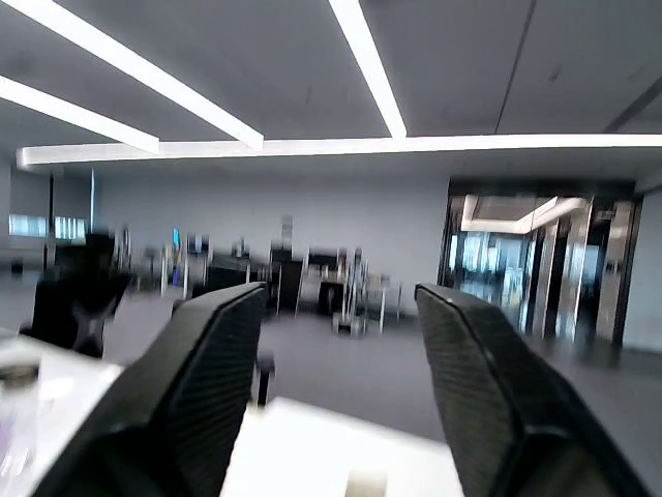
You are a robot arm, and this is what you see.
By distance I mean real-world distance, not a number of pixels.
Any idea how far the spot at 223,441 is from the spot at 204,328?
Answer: Around 2.6 centimetres
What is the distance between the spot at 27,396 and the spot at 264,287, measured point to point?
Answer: Around 74.4 centimetres
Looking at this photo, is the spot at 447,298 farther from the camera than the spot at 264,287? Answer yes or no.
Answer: No
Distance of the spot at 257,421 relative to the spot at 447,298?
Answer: Around 79.8 centimetres
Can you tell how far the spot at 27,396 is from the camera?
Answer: Around 55.9 centimetres
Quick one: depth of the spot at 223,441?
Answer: Around 7.0 centimetres
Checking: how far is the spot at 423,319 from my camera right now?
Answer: Around 8.8 centimetres
